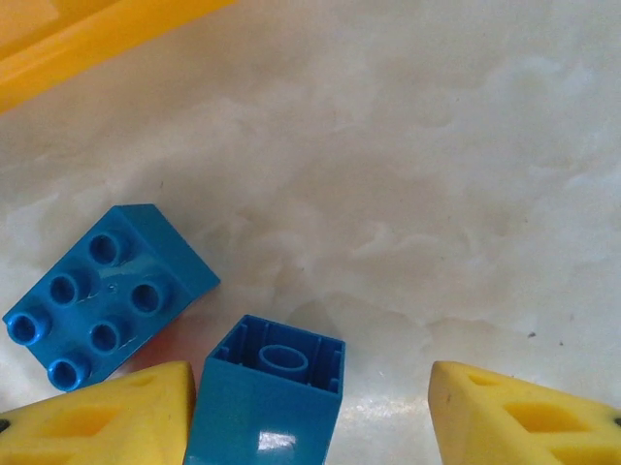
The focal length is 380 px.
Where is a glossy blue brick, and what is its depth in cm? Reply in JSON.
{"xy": [267, 398], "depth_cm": 7.8}
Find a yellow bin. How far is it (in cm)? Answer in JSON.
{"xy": [87, 39], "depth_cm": 10.6}
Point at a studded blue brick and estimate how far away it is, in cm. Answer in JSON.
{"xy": [107, 294], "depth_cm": 9.8}
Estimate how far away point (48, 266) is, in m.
0.121
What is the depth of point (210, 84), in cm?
10.9
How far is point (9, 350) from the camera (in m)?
0.127
